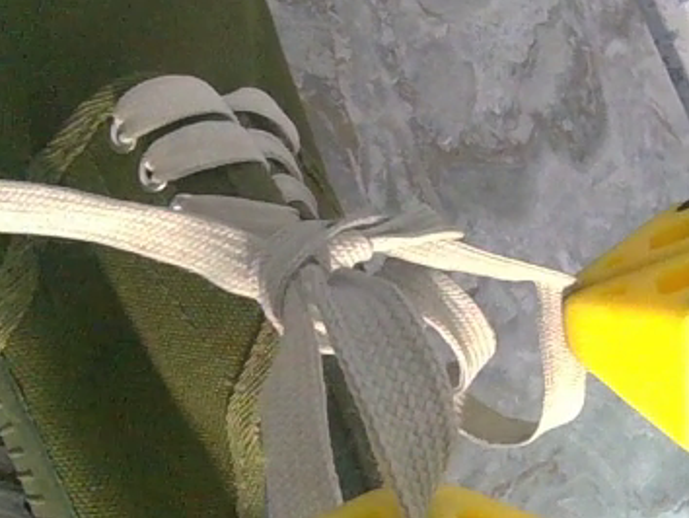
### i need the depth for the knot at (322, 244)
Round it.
Looking through the camera, the knot at (322, 244) is about 12 centimeters away.

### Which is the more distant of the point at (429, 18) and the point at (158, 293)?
Ranking the point at (429, 18) and the point at (158, 293) by depth, the farther comes out as the point at (429, 18).

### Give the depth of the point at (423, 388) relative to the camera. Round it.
As far as I can tell, the point at (423, 388) is 9 centimeters from the camera.

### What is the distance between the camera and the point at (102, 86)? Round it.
The estimated depth of the point at (102, 86) from the camera is 16 centimeters.

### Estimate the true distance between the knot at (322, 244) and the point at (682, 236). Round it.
The Euclidean distance from the knot at (322, 244) to the point at (682, 236) measures 9 centimeters.

